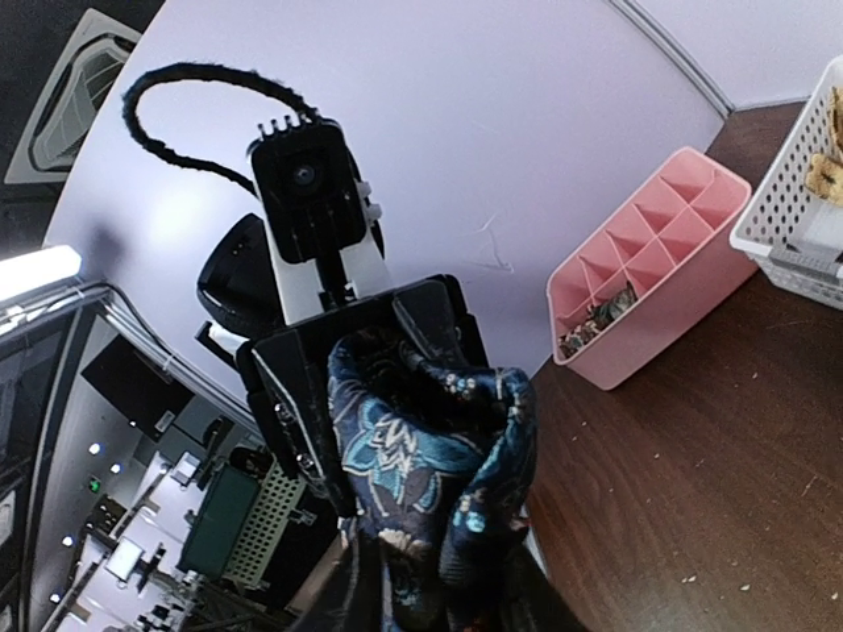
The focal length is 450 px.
> Could you estimate how far the blue patterned fabric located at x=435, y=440 is from the fingertips of the gripper in centimetres?
3.2
